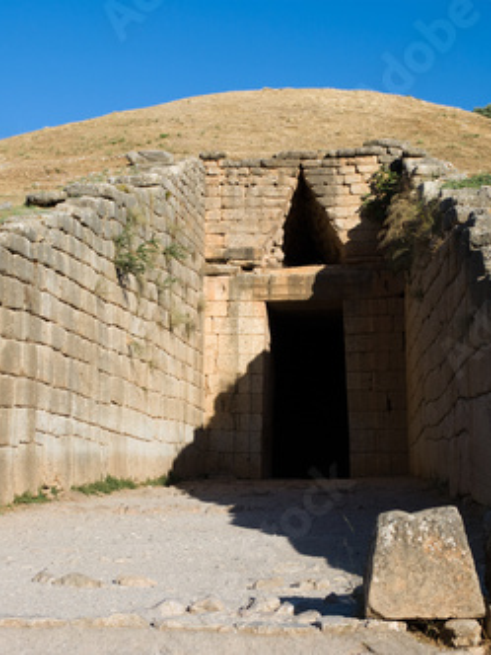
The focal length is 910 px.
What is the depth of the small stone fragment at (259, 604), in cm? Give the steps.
Opposite edges: (245, 605), (281, 605)
Actual size ≈ 18.1 cm
Size in pixels = 281 − 245 = 36 px
Depth = focal length × actual size / size in pixels = 910 × 18.1 / 36 = 457.5 cm
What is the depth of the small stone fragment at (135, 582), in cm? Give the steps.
Opposite edges: (112, 582), (156, 582)
Actual size ≈ 27.0 cm
Size in pixels = 156 − 112 = 44 px
Depth = focal length × actual size / size in pixels = 910 × 27.0 / 44 = 558.4 cm
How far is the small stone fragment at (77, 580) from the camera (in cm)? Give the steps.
Opposite edges: (55, 578), (102, 584)
Actual size ≈ 29.0 cm
Size in pixels = √((102 − 55)² + (584 − 578)²) = 47 px
Depth = focal length × actual size / size in pixels = 910 × 29.0 / 47 = 561.5 cm
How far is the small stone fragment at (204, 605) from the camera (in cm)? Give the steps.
Opposite edges: (188, 607), (224, 605)
Actual size ≈ 18.2 cm
Size in pixels = √((224 − 188)² + (607 − 605)²) = 36 px
Depth = focal length × actual size / size in pixels = 910 × 18.2 / 36 = 460.1 cm
